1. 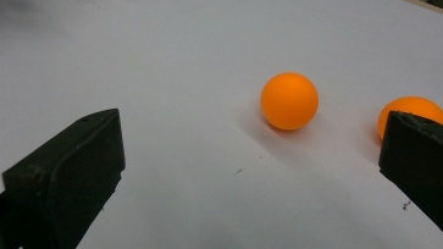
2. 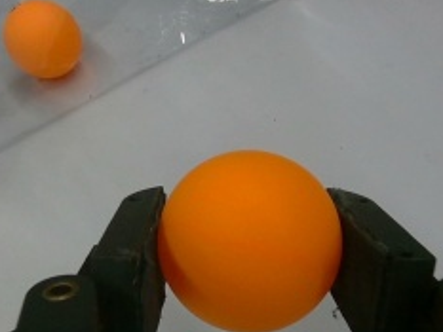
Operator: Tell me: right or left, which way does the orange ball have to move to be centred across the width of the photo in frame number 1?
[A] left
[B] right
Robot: A
